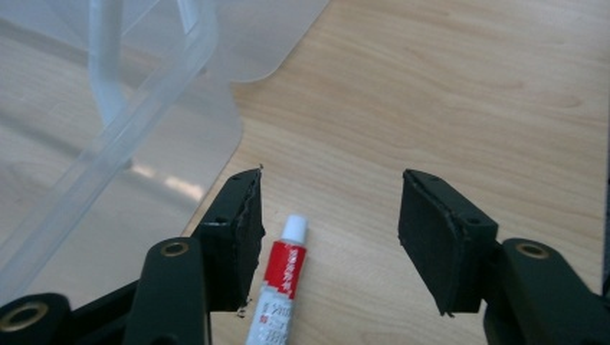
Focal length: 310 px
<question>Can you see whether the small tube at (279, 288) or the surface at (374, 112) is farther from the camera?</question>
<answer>The surface at (374, 112) is farther.</answer>
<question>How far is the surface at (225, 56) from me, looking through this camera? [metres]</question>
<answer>0.273 m, roughly.</answer>
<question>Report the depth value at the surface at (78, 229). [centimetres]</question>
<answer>Its depth is about 21.0 cm.</answer>
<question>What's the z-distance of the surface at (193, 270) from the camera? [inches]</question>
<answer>Looks like 2.4 in.</answer>
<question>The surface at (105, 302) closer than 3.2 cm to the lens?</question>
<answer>no</answer>
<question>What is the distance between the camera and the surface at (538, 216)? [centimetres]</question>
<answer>Somewhere near 20.7 cm.</answer>
